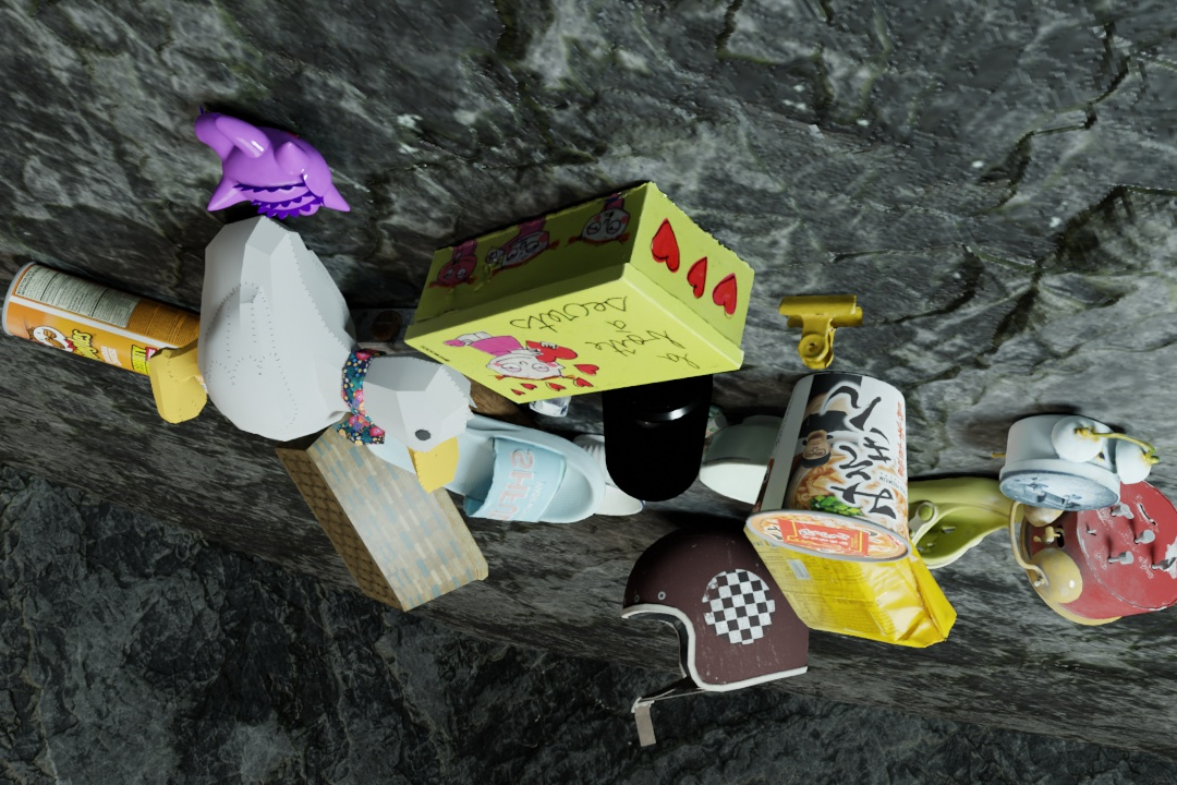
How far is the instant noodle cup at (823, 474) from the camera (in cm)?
78.7
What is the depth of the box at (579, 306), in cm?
68.7
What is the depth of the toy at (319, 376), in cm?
80.7
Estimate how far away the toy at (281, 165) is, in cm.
63.8
